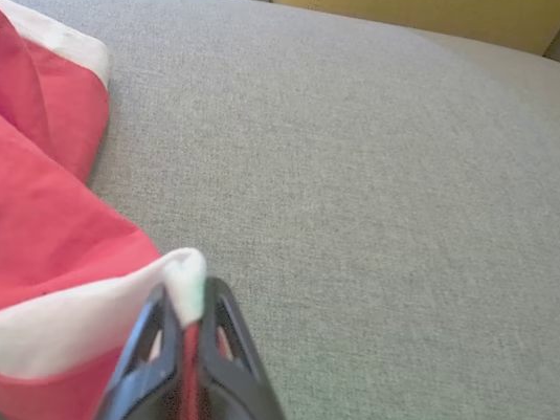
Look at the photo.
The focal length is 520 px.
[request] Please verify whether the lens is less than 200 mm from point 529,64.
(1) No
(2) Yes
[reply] (1)
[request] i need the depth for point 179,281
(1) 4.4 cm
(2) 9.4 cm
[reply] (2)
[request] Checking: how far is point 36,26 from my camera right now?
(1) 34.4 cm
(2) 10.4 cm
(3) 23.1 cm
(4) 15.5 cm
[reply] (3)
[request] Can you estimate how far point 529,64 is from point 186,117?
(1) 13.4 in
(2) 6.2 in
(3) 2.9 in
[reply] (1)
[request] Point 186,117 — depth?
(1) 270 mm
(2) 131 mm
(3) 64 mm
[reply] (1)
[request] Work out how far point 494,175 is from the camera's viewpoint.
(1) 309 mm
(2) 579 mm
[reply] (1)
